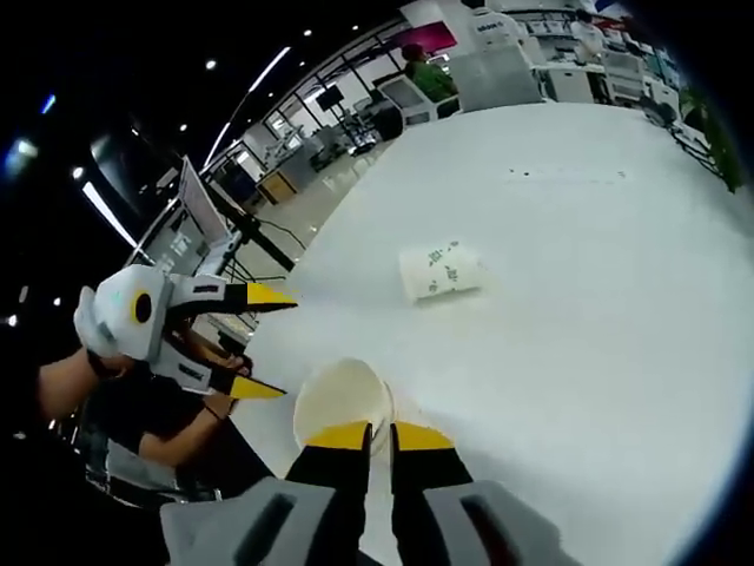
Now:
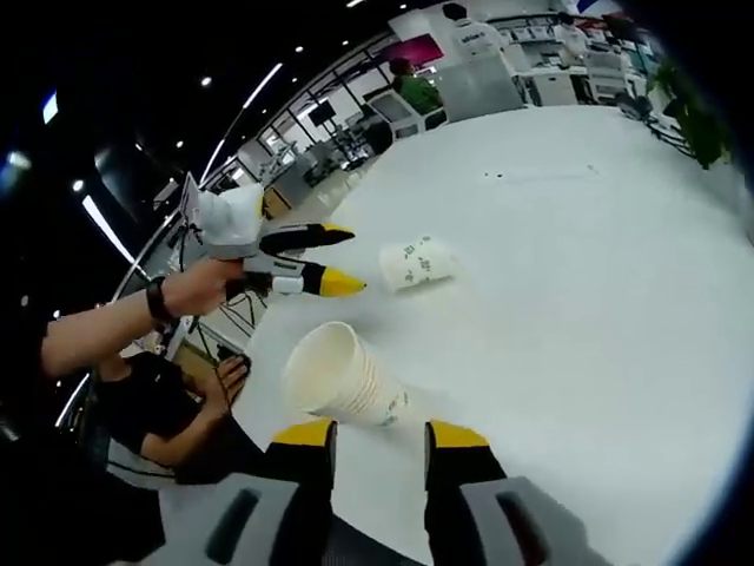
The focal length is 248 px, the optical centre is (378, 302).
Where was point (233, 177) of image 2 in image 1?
[238, 160]
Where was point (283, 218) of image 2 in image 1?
[288, 203]
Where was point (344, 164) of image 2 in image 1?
[351, 149]
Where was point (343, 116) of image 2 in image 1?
[351, 100]
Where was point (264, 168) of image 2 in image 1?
[269, 151]
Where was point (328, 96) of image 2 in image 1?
[336, 80]
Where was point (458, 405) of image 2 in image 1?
[483, 434]
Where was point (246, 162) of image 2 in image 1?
[252, 145]
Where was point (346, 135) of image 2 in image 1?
[354, 119]
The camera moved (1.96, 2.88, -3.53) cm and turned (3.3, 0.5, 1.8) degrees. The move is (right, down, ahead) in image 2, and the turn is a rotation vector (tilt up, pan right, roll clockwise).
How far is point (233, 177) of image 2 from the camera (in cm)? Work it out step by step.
In image 1: (238, 160)
Lens distortion: too large to triangulate
Depth by eye ≈ 473.2 cm
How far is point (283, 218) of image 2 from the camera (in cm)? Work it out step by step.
In image 1: (288, 203)
Lens distortion: too large to triangulate
Depth by eye ≈ 450.4 cm
